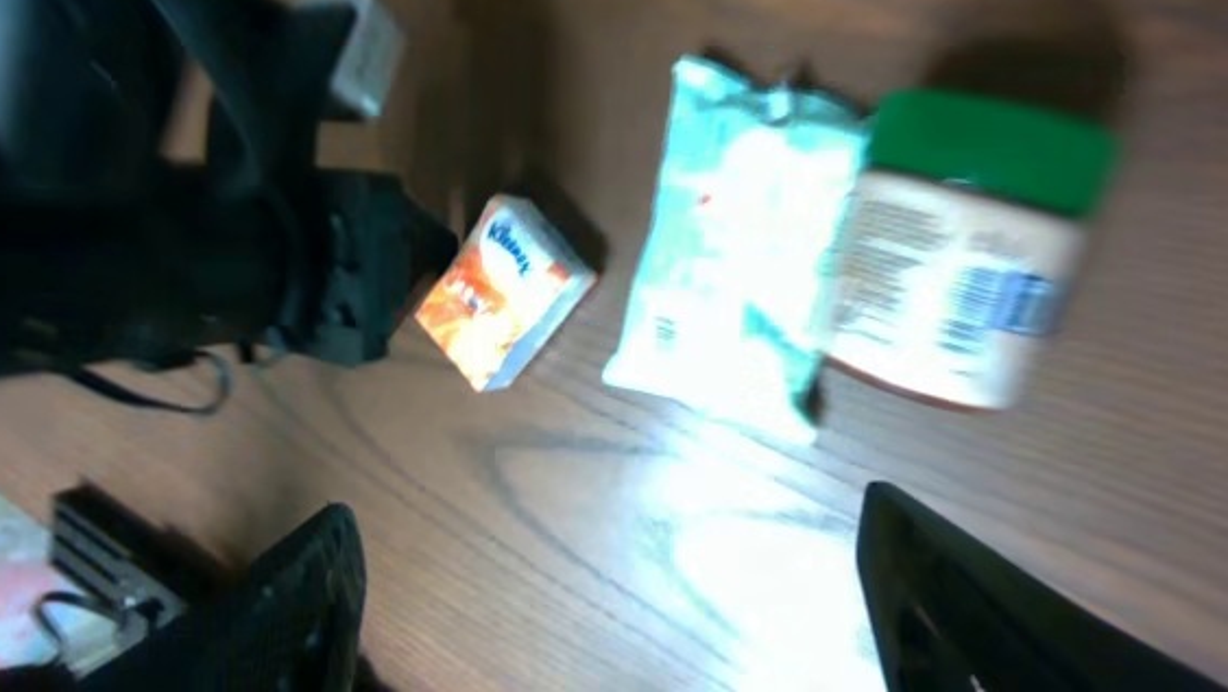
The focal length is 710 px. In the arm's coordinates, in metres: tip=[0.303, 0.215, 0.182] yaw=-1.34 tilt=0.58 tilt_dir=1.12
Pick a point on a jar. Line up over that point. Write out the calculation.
Jar: at (980, 186)
Going straight down, the gripper lands at: (823, 363)
Offset right in the image: about 0.047 m
Offset up in the image: about 0.059 m
Image right, in the arm's axes = (cos(yaw), sin(yaw)) = (cos(-1.34), sin(-1.34)) = (0.229, -0.973)
Image up, in the arm's axes = (-sin(yaw), cos(yaw)) = (0.973, 0.229)
Move = offset right * image right + offset up * image up = 0.047 * (0.229, -0.973) + 0.059 * (0.973, 0.229) = (0.068, -0.032) m
New position = tip + move = (0.303, 0.215) + (0.068, -0.032) = (0.371, 0.183) m
Length of the move = sqrt(0.068^2 + (-0.032)^2) = 0.075 m
Lined up to begin with (within 0.02 m)? 0.075 >= 0.02, so no
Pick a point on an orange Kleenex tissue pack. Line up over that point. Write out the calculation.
Orange Kleenex tissue pack: at (509, 289)
Going straight down, the gripper lands at: (823, 363)
Offset right in the image: about -0.128 m
Offset up in the image: about 0.023 m
Image right, in the arm's axes = (cos(yaw), sin(yaw)) = (cos(-1.34), sin(-1.34)) = (0.229, -0.973)
Image up, in the arm's axes = (-sin(yaw), cos(yaw)) = (0.973, 0.229)
Move = offset right * image right + offset up * image up = -0.128 * (0.229, -0.973) + 0.023 * (0.973, 0.229) = (-0.007, 0.130) m
New position = tip + move = (0.303, 0.215) + (-0.007, 0.130) = (0.296, 0.345) m
Length of the move = sqrt((-0.007)^2 + 0.130^2) = 0.130 m
Lined up to begin with (within 0.02 m)? 0.130 >= 0.02, so no
